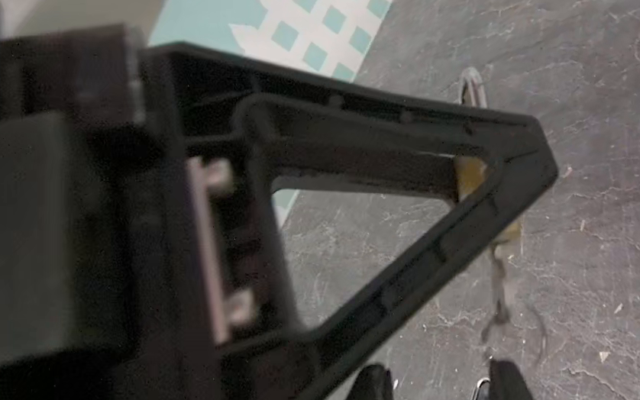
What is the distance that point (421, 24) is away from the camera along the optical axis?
0.579m

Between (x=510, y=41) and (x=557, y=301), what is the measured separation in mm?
230

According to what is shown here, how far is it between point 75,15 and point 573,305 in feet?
0.915

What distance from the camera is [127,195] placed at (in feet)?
0.292

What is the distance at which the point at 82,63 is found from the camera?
0.084m

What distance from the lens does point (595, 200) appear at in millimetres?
298

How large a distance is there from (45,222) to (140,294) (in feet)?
0.062

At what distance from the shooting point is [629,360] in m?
0.251

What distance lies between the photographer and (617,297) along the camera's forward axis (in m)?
0.266

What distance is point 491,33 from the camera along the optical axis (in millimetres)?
454

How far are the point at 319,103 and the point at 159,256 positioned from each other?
0.126 feet

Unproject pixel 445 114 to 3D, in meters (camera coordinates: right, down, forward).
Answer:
(0.027, -0.017, 0.107)

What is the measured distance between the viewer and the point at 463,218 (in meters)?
0.103

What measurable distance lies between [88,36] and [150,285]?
0.036 metres

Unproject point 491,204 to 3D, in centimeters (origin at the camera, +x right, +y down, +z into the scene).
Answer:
(3.6, 0.1, 10.4)

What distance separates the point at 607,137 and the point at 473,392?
6.91 inches

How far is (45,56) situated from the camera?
83 millimetres

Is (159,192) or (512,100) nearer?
(159,192)

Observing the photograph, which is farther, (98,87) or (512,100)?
(512,100)

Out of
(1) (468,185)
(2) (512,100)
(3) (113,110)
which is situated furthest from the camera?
(2) (512,100)

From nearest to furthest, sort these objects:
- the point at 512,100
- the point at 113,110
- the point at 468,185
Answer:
1. the point at 113,110
2. the point at 468,185
3. the point at 512,100

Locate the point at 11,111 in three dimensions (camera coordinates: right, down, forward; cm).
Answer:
(-4.0, -1.2, 7.9)

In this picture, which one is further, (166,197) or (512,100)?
(512,100)
